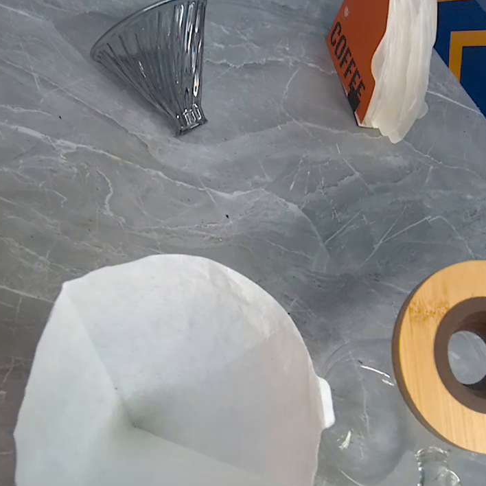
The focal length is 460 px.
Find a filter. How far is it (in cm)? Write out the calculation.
Location: (149, 50)
Opposite edges: (97, 62), (202, 63)
Apparent size = sqrt((202 - 97)^2 + (63 - 62)^2) = 105 px
True size: about 10.4 cm
Distance = focal length * true size / apparent size = 460 * 10.4 / 105 = 45.6 cm
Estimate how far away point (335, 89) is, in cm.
54.3
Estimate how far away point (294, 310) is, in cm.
41.2
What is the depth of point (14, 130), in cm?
37.4
